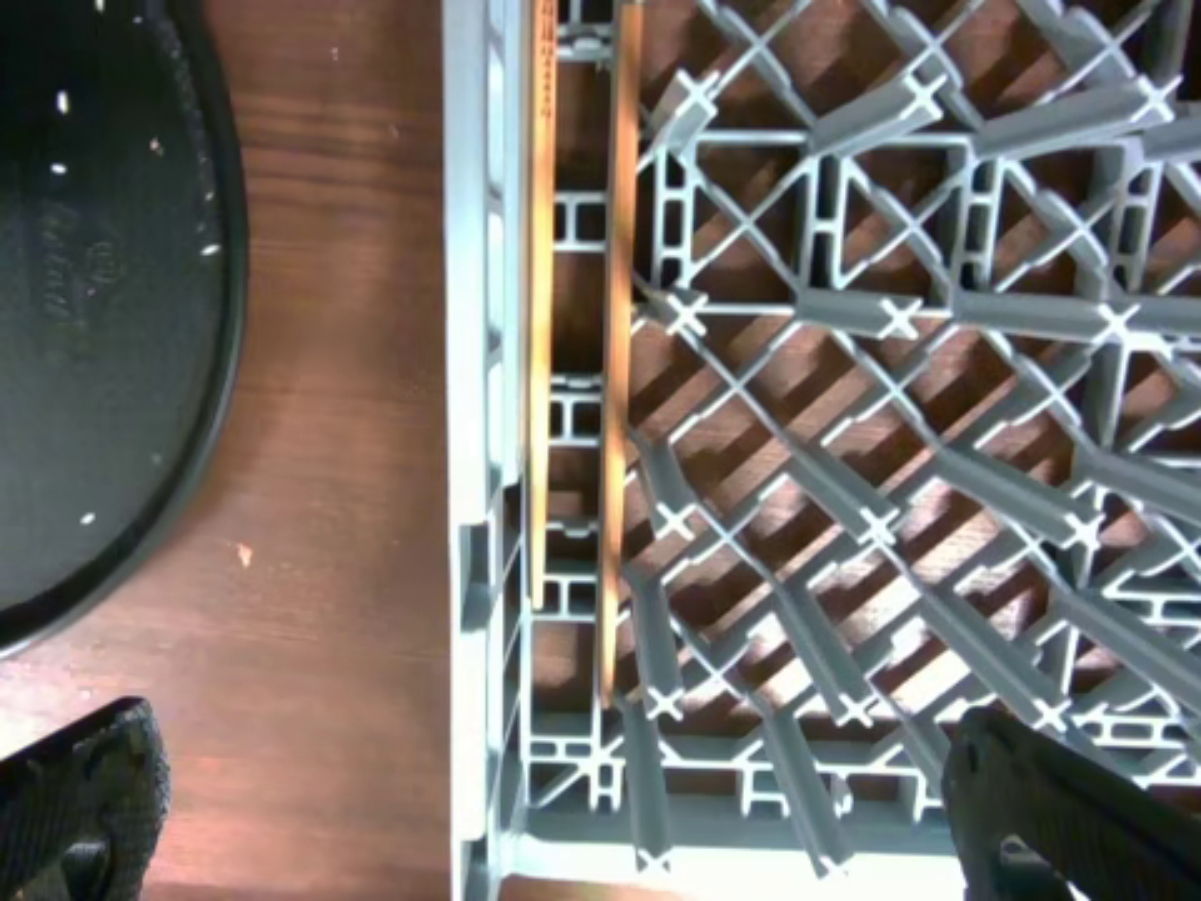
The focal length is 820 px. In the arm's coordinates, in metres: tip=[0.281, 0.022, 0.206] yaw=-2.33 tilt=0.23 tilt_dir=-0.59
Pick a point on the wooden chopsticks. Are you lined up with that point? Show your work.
Wooden chopsticks: pixel (619, 451)
Where the gripper would land: (568, 436)
Error right in the image ~ 0.019 m
Error up in the image ~ -0.005 m
Image right, in the arm's axes = (cos(yaw), sin(yaw)) = (cos(-2.33), sin(-2.33)) = (-0.688, -0.725)
Image up, in the arm's axes = (-sin(yaw), cos(yaw)) = (0.725, -0.688)
Move = error right * image right + error up * image up = 0.019 * (-0.688, -0.725) + (-0.005) * (0.725, -0.688) = (-0.017, -0.010) m
Target = tip + move = (0.281, 0.022) + (-0.017, -0.010) = (0.264, 0.012) m
Distance to move = sqrt((-0.017)**2 + (-0.010)**2) = 0.01972 m
Lined up (within 0.02 m)? 0.01972 < 0.02, so yes
